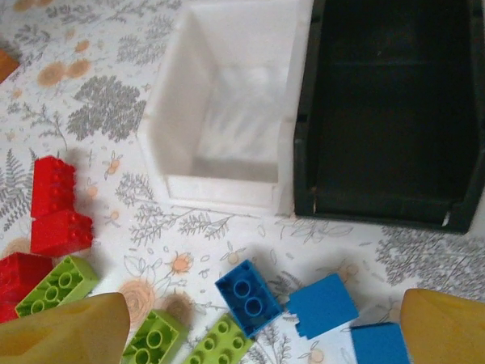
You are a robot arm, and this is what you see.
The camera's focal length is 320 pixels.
**Suppose someone exchanges the positions of the lime green lego at 73,279 and the green brick at 160,336; where would the lime green lego at 73,279 sit relative to the green brick at 160,336 in the photo, left or right?**
right

**Dragging the mouse pointer from the lime green lego at 73,279 to the green brick at 160,336 in this image, which way would it move, left or right?**
right

**If you pan a magnifier downward starting at the photo's top edge, which of the green brick at 160,336 or the lime green lego at 73,279 does it pass over first?**
the lime green lego

